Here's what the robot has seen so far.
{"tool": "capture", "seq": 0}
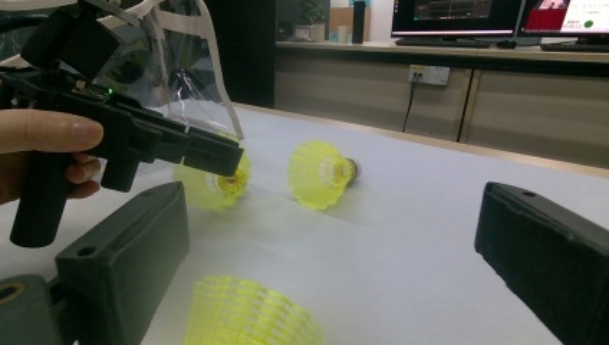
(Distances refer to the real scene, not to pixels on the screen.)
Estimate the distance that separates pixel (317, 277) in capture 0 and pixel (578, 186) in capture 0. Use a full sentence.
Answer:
Going straight from pixel (317, 277) in capture 0 to pixel (578, 186) in capture 0 covers 12.5 inches.
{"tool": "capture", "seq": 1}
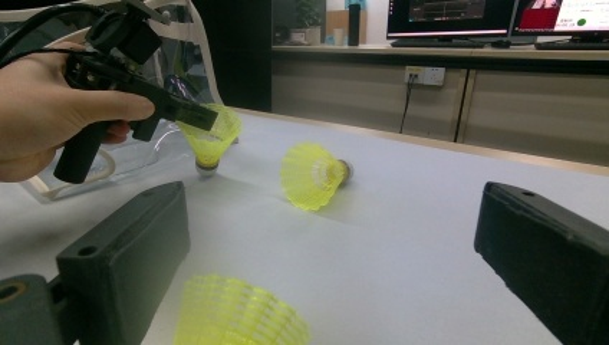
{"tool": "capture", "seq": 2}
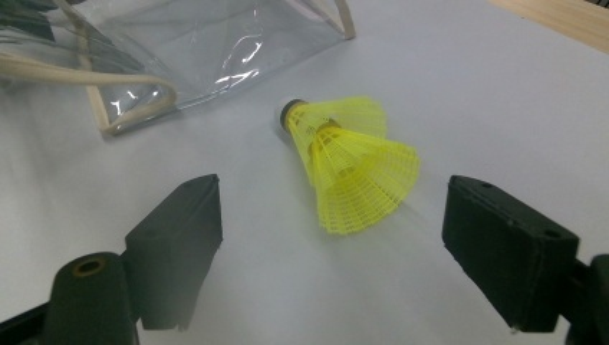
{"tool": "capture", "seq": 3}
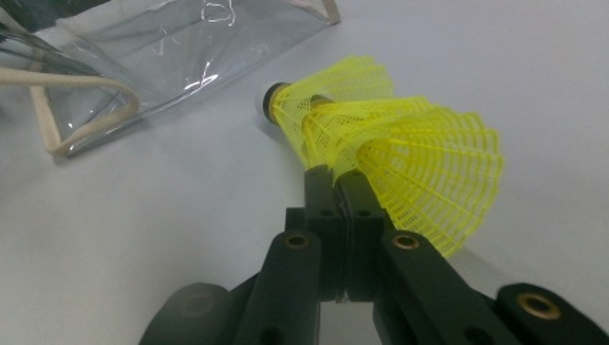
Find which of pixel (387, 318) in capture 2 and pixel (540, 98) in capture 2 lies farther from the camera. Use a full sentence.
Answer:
In terms of distance to the camera, between pixel (387, 318) in capture 2 and pixel (540, 98) in capture 2 the larger belongs to pixel (540, 98) in capture 2.
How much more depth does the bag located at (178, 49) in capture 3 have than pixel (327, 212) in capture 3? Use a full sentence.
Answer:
Relative to the camera, the bag located at (178, 49) in capture 3 is deeper than pixel (327, 212) in capture 3 by 8.1 inches.
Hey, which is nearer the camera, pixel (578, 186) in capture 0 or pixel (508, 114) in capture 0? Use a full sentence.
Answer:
Measured from the camera, the closer of pixel (578, 186) in capture 0 and pixel (508, 114) in capture 0 is pixel (578, 186) in capture 0.
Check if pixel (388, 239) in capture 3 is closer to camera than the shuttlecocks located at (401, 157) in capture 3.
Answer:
Yep.
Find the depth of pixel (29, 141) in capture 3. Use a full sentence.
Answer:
Measured from the camera, pixel (29, 141) in capture 3 is 9.4 inches away.
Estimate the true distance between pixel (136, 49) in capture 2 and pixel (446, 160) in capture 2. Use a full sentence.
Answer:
The direct distance between pixel (136, 49) in capture 2 and pixel (446, 160) in capture 2 works out to 12.7 inches.
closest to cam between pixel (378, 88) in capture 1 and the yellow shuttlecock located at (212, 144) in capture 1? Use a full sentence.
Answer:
Of pixel (378, 88) in capture 1 and the yellow shuttlecock located at (212, 144) in capture 1, the one in front from the camera's view is the yellow shuttlecock located at (212, 144) in capture 1.
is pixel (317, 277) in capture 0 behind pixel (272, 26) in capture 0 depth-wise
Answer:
Nope.
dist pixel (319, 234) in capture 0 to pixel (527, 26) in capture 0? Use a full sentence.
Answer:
From pixel (319, 234) in capture 0 to pixel (527, 26) in capture 0 it is 68.8 inches.
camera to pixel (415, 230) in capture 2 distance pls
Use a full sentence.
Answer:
The distance between the lens and pixel (415, 230) in capture 2 is 7.5 inches.
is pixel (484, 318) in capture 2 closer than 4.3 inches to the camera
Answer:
Nope.
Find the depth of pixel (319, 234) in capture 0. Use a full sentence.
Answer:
From the look of it, pixel (319, 234) in capture 0 is 10.1 inches from the camera.
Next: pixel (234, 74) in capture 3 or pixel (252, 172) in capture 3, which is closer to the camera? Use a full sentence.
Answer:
Of pixel (234, 74) in capture 3 and pixel (252, 172) in capture 3, the one in front from the camera's view is pixel (252, 172) in capture 3.
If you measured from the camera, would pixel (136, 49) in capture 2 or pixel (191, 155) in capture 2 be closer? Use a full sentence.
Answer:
Between pixel (136, 49) in capture 2 and pixel (191, 155) in capture 2, the lens is nearest to pixel (191, 155) in capture 2.
